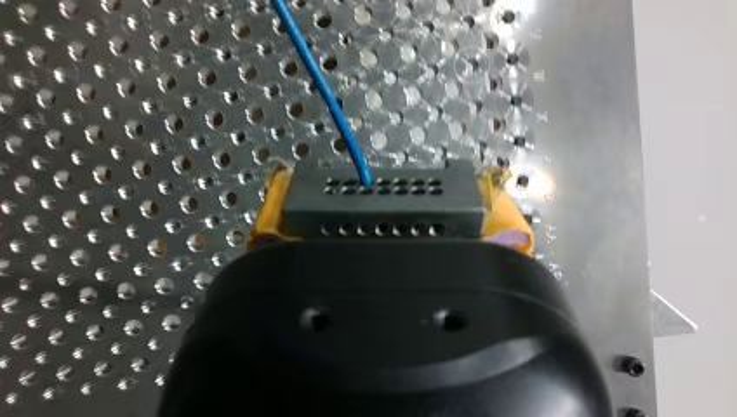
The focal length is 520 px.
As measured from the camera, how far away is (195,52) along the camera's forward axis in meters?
0.256

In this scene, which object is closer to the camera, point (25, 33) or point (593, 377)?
point (593, 377)

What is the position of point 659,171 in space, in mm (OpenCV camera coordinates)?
(157, -23, 281)

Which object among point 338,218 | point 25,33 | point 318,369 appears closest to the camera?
point 318,369

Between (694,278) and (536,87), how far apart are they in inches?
5.64

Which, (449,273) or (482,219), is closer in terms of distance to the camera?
(449,273)

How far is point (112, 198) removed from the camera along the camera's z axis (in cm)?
26.4

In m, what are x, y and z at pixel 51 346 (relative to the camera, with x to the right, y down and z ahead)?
(-0.166, 0.069, 0.274)

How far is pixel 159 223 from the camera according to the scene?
267 mm

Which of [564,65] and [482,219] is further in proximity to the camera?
[564,65]

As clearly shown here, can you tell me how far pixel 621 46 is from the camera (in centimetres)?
26.1

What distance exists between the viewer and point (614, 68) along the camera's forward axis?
26.2 centimetres

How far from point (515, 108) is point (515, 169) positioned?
0.101ft

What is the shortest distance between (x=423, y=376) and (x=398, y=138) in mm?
204

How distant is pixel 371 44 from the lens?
257 millimetres

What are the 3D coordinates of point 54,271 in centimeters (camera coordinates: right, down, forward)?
(-16.1, 3.0, 26.9)

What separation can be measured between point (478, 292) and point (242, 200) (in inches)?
7.96

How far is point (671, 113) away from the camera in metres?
0.275

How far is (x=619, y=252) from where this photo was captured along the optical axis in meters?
0.274

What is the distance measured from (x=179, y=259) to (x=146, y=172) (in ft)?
0.154

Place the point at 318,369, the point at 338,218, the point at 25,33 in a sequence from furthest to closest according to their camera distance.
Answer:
the point at 25,33
the point at 338,218
the point at 318,369

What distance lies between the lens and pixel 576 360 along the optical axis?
75 millimetres

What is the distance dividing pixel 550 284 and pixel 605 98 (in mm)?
210
